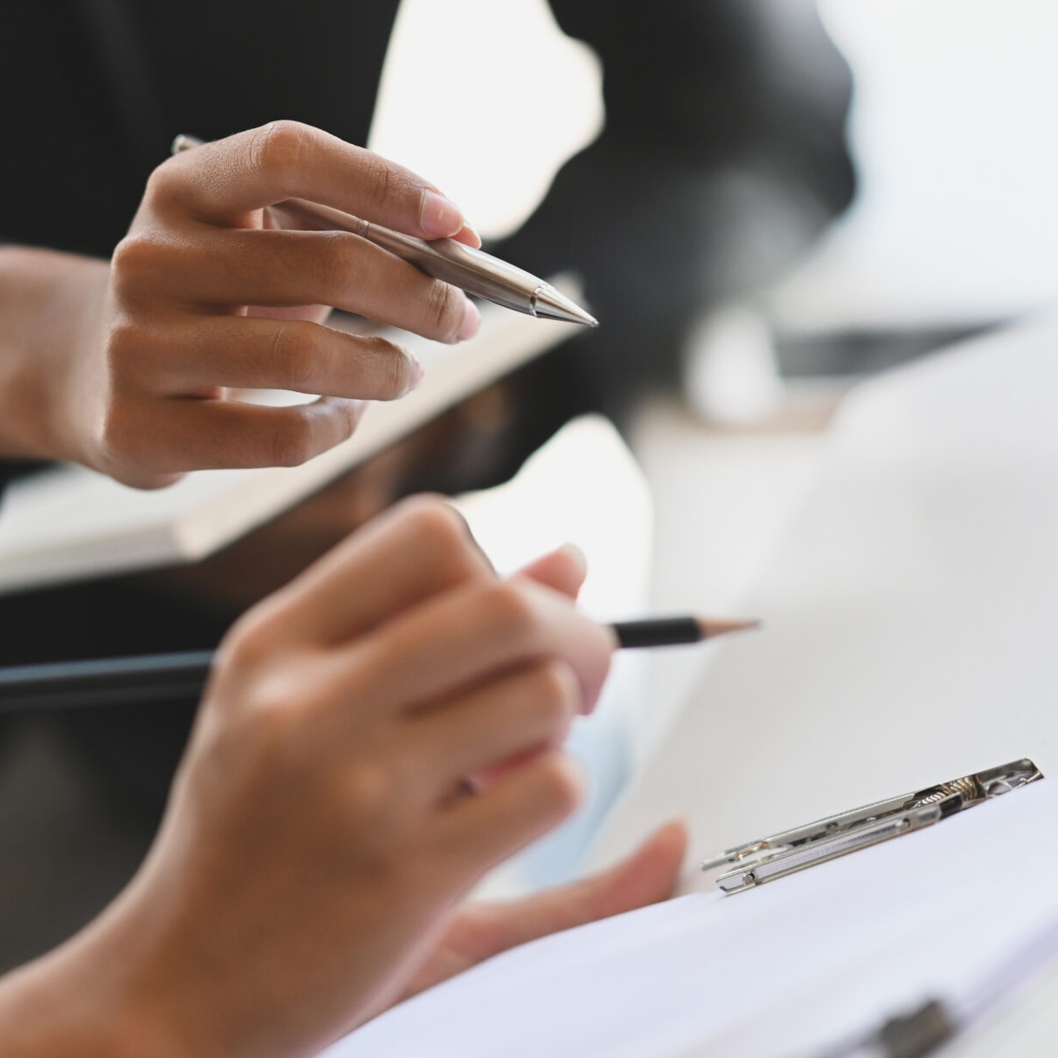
**How far off is the silver metallic pen at column 437, row 259 from whoever took this picture?**
348 millimeters

**how far away is the metal clipboard clip at column 861, row 826 from the camera in this shot**
366 millimeters

